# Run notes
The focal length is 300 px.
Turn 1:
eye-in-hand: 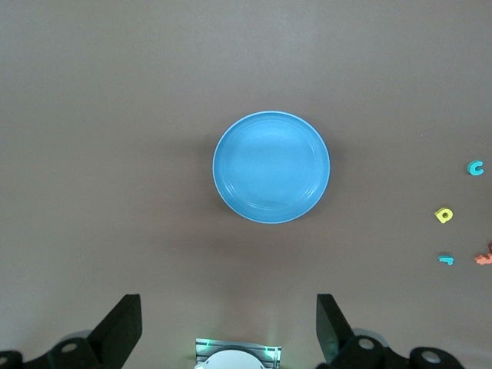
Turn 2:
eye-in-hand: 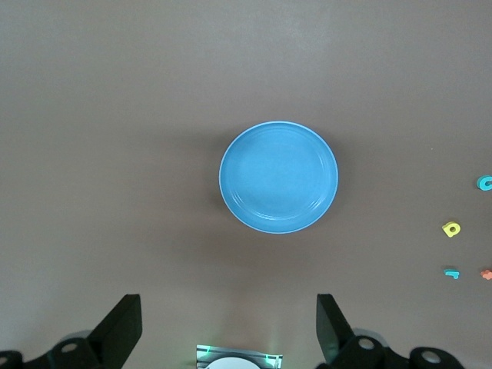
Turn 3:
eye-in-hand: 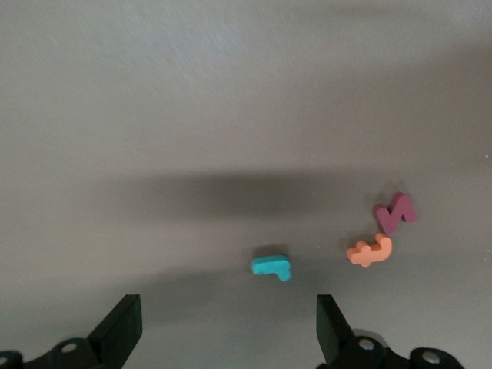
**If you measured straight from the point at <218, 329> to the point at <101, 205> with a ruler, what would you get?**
approx 12.4cm

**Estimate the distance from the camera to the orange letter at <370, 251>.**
About 21.0cm.

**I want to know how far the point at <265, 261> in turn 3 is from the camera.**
It's 20.7cm away.

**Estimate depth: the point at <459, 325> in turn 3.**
24.8cm or so.

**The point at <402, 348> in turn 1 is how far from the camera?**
The point at <402, 348> in turn 1 sits about 65.6cm away.

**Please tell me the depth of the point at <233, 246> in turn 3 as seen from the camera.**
20.7cm.

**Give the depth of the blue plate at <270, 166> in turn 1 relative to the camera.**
Depth: 52.2cm.

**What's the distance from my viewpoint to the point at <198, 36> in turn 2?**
The depth is 44.9cm.

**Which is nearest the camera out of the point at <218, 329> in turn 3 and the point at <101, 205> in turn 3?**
Going with the point at <101, 205> in turn 3.

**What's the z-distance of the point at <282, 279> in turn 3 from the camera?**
Somewhere near 21.1cm.

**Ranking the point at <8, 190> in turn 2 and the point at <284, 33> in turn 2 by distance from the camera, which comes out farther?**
The point at <8, 190> in turn 2 is further.

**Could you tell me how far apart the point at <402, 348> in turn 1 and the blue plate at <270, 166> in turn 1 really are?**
It comes to 51.5cm.

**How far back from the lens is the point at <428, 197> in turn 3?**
Around 21.3cm.

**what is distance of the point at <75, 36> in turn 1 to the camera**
Depth: 46.9cm.

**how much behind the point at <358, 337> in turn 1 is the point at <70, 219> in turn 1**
Close to 47.7cm.

